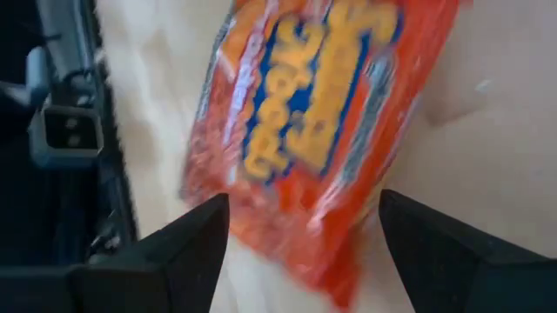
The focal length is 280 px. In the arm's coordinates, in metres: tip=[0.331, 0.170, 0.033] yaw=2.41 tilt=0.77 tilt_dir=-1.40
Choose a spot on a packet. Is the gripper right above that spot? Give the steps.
Packet: pixel (322, 130)
Where the gripper would land: (312, 202)
Gap right in the image ≈ 0.005 m
Gap up in the image ≈ 0.029 m
Image right, in the arm's axes = (cos(yaw), sin(yaw)) = (cos(2.41), sin(2.41)) = (-0.744, 0.668)
Image up, in the arm's axes = (-sin(yaw), cos(yaw)) = (-0.668, -0.744)
Move = gap right * image right + gap up * image up = 0.005 * (-0.744, 0.668) + 0.029 * (-0.668, -0.744) = (-0.023, -0.018) m
Goal = tip + move = (0.331, 0.170) + (-0.023, -0.018) = (0.308, 0.152) m
Distance to move = sqrt((-0.023)^2 + (-0.018)^2) = 0.029 m
Lined up (within 0.02 m)? 0.029 >= 0.02, so no
